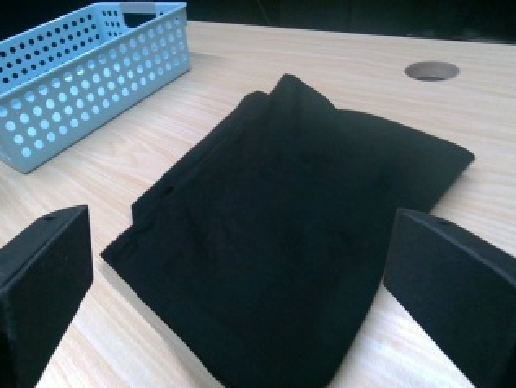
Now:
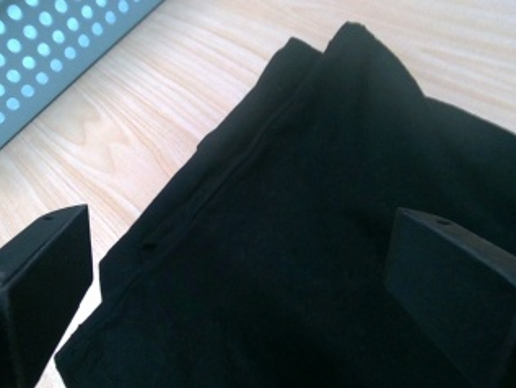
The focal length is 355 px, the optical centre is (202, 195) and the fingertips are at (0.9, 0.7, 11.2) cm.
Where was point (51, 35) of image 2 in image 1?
[97, 89]
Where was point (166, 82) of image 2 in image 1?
[173, 121]
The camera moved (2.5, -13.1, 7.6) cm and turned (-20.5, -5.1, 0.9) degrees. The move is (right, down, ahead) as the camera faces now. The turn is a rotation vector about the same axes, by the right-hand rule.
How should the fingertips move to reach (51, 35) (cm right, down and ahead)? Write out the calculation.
Same point in image 1: (97, 89)
Lens distortion: small
With the camera's turn undone = (97, 89) rotated by (20.5, 5.1, -0.9) degrees = (111, -67)
Disparity in y = -67 − 35 = -102 px
Pixels from centre = -67 − 195 = -262 px
Depth = (focal length × move down − pixels from centre × move ahead) ÷ disparity = (355 × (-13.1) − (-262) × 7.6) ÷ (-102) = (-4650.5 − (-1991.2)) ÷ (-102) = -2659.3 ÷ (-102) = 26.1 cm
Right of the camera ≈ -11.3 cm
Down from the camera ≈ -11.9 cm
From the fingertips = (right, down, depth) − fingertips = (-11.3, -11.9, 26.1) − (0.9, 0.7, 11.2) = (-12.2, -12.6, 14.9) cm
Is that point where the fingertips would close? no
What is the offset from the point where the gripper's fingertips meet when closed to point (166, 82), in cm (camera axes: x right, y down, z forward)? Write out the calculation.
Same point in image 1: (173, 121)
Lens distortion: small
With the camera's turn undone = (173, 121) rotated by (20.5, 5.1, -0.9) degrees = (201, -28)
Disparity in y = -28 − 82 = -110 px
Pixels from centre = -28 − 195 = -223 px
Depth = (focal length × move down − pixels from centre × move ahead) ÷ disparity = (355 × (-13.1) − (-223) × 7.6) ÷ (-110) = (-4650.5 − (-1694.8)) ÷ (-110) = -2955.7 ÷ (-110) = 26.9 cm
Right of the camera = (x − centre x) × depth ÷ focal length = (166 − 202) × 26.9 ÷ 355 = -2.7 cm
Down from the camera = (y − centre y) × depth ÷ focal length = (82 − 195) × 26.9 ÷ 355 = -8.6 cm
From the fingertips = (right, down, depth) − fingertips = (-2.7, -8.6, 26.9) − (0.9, 0.7, 11.2) = (-3.6, -9.3, 15.7) cm
Is that point where the fingertips would close? no
